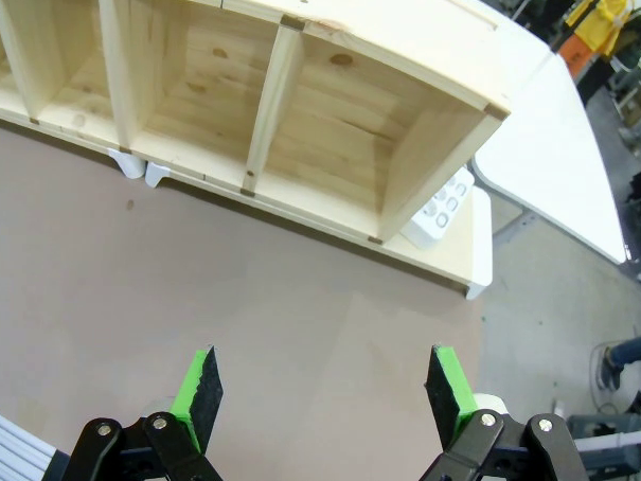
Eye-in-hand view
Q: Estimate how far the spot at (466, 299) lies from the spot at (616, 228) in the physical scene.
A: Roughly 75.1 centimetres.
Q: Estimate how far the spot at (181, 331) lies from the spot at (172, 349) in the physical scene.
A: Roughly 2.7 centimetres.
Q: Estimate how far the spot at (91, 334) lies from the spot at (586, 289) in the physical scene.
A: Roughly 261.0 centimetres.
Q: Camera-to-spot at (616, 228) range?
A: Roughly 94.0 centimetres.
